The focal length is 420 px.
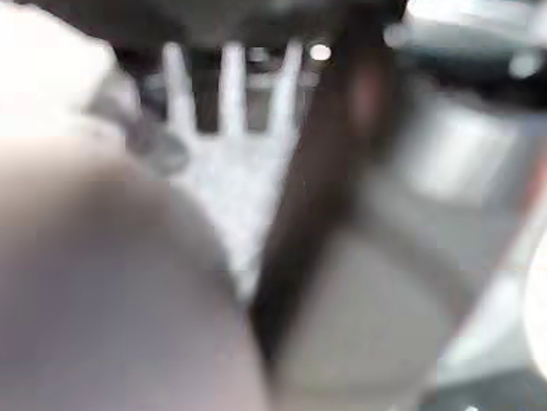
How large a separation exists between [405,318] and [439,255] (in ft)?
0.04

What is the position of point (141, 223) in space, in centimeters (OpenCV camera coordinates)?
(-2.6, 0.4, 8.2)

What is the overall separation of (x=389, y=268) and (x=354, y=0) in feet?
0.12

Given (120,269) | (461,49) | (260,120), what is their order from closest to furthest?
(461,49) < (120,269) < (260,120)

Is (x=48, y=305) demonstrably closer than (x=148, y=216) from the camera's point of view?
Yes

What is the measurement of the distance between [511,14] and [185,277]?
0.06 m

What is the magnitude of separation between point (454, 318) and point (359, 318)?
13mm

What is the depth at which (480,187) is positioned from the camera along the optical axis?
0.164 ft

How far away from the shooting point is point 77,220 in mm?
76

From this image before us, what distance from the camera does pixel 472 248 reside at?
0.06 meters

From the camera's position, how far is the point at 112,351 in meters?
0.06

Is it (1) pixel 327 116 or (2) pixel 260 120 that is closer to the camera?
(1) pixel 327 116

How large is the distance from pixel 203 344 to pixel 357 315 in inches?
1.04

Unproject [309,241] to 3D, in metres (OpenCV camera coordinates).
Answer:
(0.005, 0.005, 0.064)

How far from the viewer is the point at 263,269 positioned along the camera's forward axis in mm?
76

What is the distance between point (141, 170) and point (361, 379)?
62 mm

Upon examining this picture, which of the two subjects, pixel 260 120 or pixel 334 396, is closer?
pixel 334 396

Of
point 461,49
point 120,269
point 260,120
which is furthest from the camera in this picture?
point 260,120

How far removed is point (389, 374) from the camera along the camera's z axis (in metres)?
0.08

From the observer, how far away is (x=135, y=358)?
0.206ft

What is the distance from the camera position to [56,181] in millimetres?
82

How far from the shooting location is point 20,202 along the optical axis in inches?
2.93

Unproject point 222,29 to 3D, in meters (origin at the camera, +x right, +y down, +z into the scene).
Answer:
(-0.008, -0.028, 0.064)
